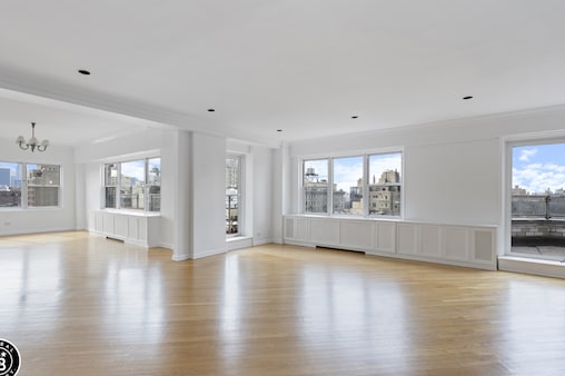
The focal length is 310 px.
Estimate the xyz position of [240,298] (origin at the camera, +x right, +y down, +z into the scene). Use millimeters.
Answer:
(-510, 1335, 3619)

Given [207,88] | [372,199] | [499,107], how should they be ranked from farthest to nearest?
1. [372,199]
2. [499,107]
3. [207,88]

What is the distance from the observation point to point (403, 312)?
3.31 metres

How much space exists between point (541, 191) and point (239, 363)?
5.70 meters

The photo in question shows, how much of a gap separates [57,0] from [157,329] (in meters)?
2.74

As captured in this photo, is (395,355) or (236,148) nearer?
(395,355)

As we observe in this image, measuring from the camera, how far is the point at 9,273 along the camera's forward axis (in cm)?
446

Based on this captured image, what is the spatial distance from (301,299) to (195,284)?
1.53 meters

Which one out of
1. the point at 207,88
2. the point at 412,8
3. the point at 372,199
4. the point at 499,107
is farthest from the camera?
the point at 372,199

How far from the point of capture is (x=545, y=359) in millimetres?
2415

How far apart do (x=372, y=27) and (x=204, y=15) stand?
1341 millimetres

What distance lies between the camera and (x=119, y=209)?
27.4ft

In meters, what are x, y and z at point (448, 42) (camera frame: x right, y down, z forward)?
(1.48, -1.29, 2.84)

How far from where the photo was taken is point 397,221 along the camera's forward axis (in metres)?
6.26

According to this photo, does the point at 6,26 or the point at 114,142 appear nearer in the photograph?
the point at 6,26

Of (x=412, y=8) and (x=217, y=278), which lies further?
(x=217, y=278)

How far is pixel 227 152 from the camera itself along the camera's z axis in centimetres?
714

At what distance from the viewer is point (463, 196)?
5.81 m

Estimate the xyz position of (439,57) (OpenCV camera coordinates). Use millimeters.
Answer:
(1544, -1286, 3127)

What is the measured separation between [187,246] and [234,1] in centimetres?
453

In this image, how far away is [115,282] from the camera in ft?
13.7

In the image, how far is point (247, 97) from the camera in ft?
14.4

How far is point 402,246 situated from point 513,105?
2.98 m
